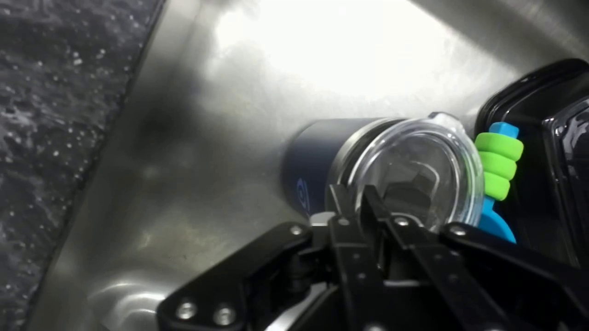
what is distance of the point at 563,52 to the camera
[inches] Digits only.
12.7
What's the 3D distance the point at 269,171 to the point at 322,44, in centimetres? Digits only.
10.8
